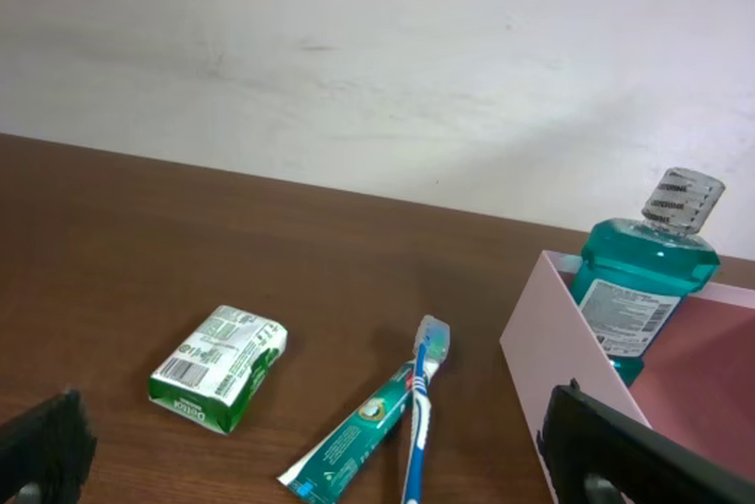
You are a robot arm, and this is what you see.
Should the hand be moved left or right to match up with the bottle?
Right
Tell me the sideways distance I'd have to cover to line up with the white cap.
Right by 221 millimetres
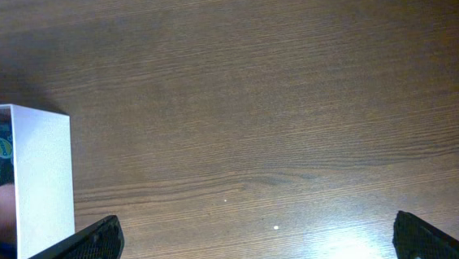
Should the hand be moved left or right to match up with the box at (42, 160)?
Left
